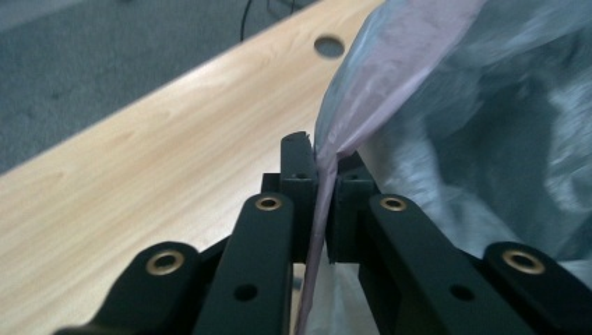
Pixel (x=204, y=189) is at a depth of 37 cm.
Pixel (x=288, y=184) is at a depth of 9 cm.
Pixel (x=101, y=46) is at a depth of 121 cm.
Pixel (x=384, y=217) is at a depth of 7 cm.
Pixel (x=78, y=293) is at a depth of 31 cm.
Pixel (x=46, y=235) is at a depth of 33 cm.
